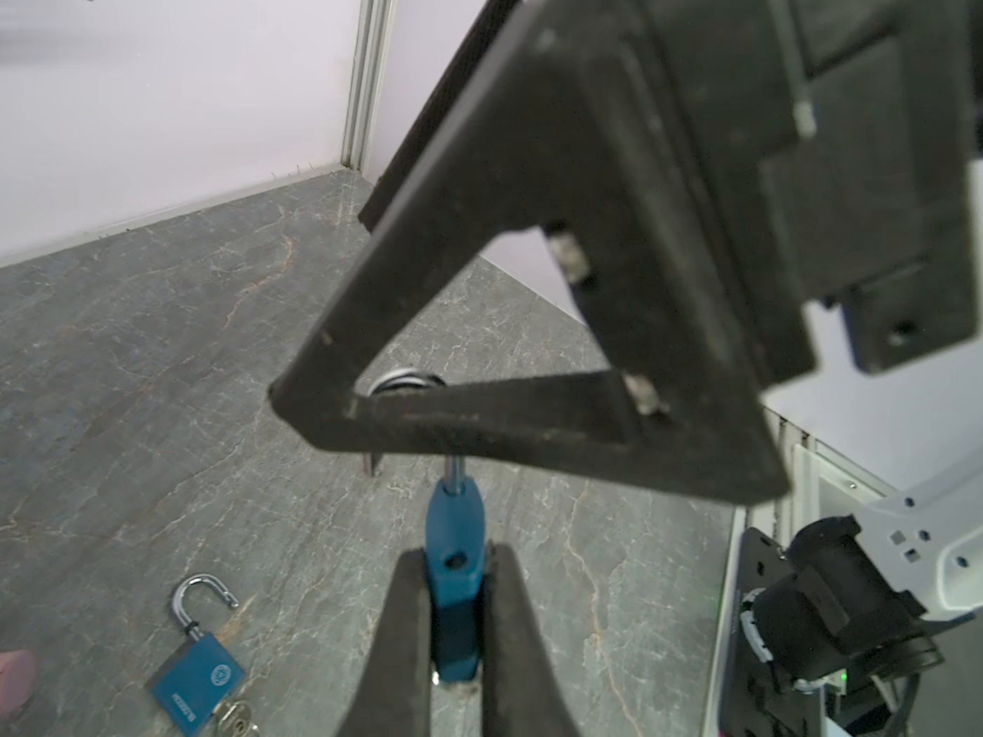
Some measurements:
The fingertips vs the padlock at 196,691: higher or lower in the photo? higher
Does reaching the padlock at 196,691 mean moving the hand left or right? left
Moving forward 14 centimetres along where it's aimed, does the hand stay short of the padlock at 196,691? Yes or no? no
